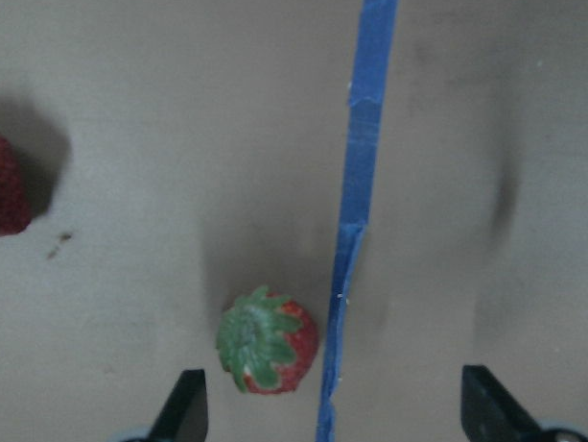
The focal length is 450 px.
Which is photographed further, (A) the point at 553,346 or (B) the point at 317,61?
(A) the point at 553,346

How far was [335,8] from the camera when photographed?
0.410 ft

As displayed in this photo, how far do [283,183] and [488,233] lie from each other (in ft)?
0.238

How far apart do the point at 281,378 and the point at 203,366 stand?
0.144 feet

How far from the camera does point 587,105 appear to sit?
5.46 inches

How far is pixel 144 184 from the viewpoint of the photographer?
138 millimetres

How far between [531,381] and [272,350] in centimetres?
11.2

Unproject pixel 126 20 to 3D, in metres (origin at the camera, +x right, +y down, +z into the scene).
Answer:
(-0.046, -0.055, 0.123)

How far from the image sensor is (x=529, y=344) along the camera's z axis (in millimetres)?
168

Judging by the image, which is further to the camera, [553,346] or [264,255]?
[553,346]

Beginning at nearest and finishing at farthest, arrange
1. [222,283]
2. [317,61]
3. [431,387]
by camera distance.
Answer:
[317,61] < [222,283] < [431,387]

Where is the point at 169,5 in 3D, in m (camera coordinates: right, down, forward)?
(-0.034, -0.059, 0.122)

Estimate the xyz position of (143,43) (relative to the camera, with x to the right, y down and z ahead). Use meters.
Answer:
(-0.042, -0.050, 0.125)

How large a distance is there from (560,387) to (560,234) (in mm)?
67

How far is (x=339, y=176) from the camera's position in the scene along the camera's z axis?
0.142 meters

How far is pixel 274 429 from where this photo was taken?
0.572ft

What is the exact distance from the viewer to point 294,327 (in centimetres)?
13.5

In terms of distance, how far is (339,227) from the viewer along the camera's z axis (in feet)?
0.484

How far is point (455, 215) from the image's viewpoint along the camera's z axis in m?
0.149

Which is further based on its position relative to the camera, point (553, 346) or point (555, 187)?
point (553, 346)

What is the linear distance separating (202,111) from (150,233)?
0.140ft

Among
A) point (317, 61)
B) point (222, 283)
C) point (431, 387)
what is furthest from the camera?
point (431, 387)

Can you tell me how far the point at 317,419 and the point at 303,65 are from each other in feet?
0.427
